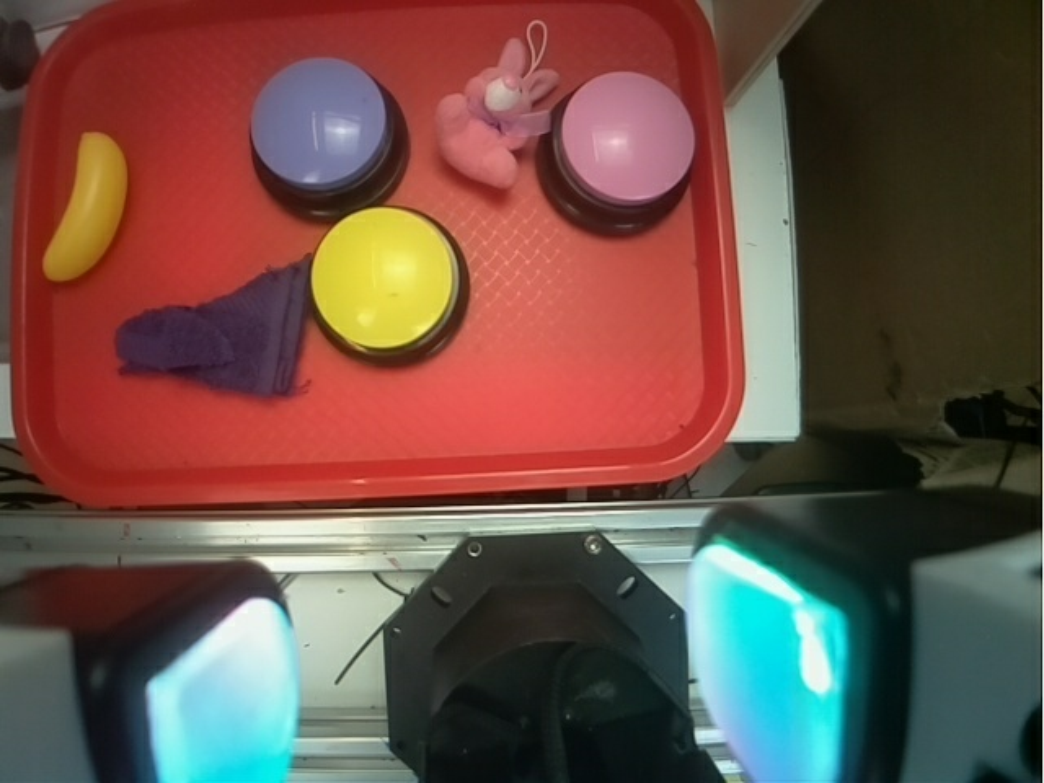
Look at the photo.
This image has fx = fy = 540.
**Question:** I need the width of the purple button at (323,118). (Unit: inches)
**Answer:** 2.7 inches

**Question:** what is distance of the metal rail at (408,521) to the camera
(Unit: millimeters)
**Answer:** 276 millimeters

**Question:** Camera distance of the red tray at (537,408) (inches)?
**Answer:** 11.6 inches

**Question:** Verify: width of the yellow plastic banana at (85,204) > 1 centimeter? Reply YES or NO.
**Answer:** YES

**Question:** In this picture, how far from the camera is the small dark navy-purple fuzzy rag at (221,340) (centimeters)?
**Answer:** 27.3 centimeters

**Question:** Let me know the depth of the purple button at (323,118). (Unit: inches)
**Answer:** 10.2 inches

